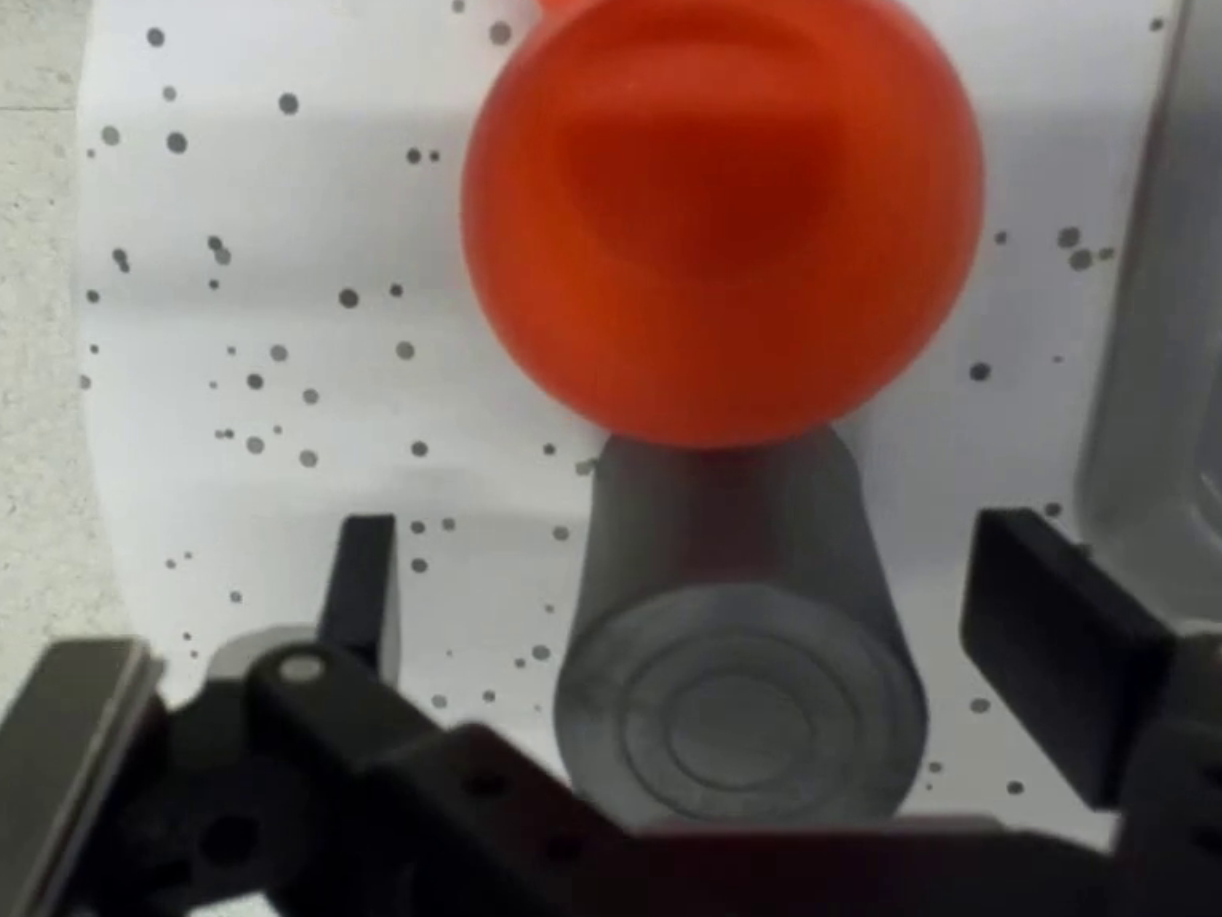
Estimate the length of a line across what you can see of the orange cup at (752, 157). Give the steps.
Physical size ≈ 5.5 cm
Endpoints: (472, 141), (980, 171)
Size in the image = √((980 - 472)² + (171 - 141)²) = 509 px
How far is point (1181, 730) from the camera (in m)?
0.099
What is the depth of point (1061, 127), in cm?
16.2
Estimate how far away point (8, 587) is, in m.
0.957
